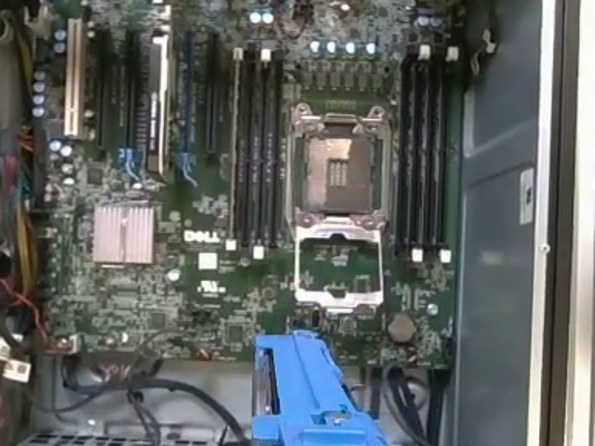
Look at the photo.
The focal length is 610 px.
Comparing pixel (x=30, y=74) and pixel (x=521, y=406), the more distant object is pixel (x=30, y=74).
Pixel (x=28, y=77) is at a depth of 450 millimetres.
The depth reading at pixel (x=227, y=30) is 467 millimetres.
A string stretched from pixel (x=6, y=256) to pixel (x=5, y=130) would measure 91 millimetres.
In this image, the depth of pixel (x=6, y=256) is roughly 431 millimetres.
